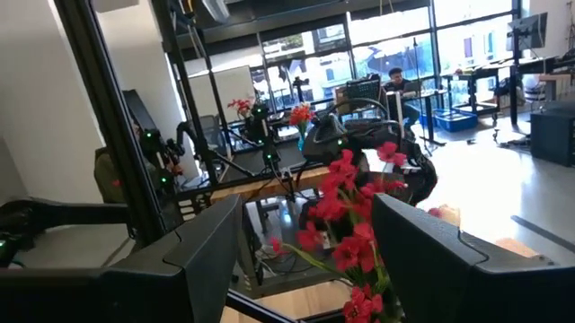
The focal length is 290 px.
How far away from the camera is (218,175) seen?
191.4 centimetres

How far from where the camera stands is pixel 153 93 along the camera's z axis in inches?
159.82

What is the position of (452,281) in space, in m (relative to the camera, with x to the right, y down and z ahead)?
(0.037, 0.027, 0.064)

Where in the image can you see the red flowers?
[354,254]

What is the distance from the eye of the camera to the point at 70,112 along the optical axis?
11.462ft

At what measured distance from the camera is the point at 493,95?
3.94 meters

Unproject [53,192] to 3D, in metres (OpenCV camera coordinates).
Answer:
(-2.961, 0.428, 3.670)

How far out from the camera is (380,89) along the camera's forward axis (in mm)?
3810

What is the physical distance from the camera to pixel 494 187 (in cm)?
266.8

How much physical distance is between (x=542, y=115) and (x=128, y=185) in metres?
3.69

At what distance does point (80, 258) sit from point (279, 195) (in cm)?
282.1

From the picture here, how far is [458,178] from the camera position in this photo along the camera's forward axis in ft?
9.92

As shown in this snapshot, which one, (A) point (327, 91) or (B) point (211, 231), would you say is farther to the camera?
(A) point (327, 91)

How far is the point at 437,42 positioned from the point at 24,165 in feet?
18.87

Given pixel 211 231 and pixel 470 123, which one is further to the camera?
pixel 470 123

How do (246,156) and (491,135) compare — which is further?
(491,135)

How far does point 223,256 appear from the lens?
0.268 ft

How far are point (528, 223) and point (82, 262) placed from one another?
159.93 inches
